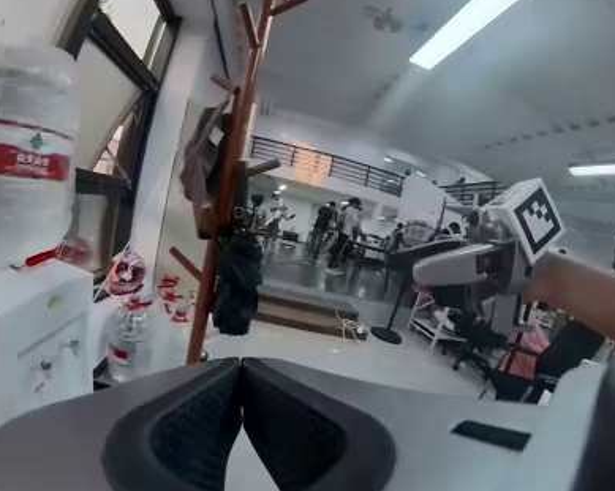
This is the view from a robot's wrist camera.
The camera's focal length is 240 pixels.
The distance from the camera to the stand at pixel column 233, row 155 comes out to 41.9 cm.
The spot at column 280, row 218 lies at roughly 404.1 cm from the camera.
The image puts the umbrella at pixel column 236, row 281 at a depth of 40.4 cm.
As for the spot at column 285, row 133 and the spot at column 383, row 106, the farther away is the spot at column 285, row 133.
Measured from the camera, the closer of the spot at column 32, row 250 and the spot at column 380, row 128 is the spot at column 32, row 250.
Looking through the camera, the spot at column 218, row 296 is about 42.4 cm away.
Along the camera's viewing axis, the spot at column 245, row 103 is 41.0 cm out.
